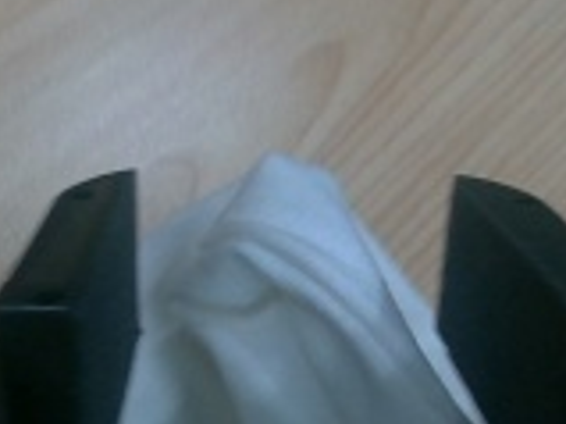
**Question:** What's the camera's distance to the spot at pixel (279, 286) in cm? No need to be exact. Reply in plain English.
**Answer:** 14 cm.

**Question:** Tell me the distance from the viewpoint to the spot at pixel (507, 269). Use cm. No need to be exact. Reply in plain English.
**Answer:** 9 cm.

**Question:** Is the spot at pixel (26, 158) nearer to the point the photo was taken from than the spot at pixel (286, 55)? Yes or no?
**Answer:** Yes.

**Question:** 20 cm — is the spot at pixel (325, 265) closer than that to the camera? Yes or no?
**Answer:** Yes.

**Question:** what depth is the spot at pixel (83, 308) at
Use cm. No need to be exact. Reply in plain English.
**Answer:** Somewhere near 7 cm.

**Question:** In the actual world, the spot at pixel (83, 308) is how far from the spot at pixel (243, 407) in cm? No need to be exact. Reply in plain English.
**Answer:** My estimate is 6 cm.

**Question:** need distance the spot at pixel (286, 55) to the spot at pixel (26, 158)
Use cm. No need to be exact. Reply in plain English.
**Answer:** Looks like 7 cm.

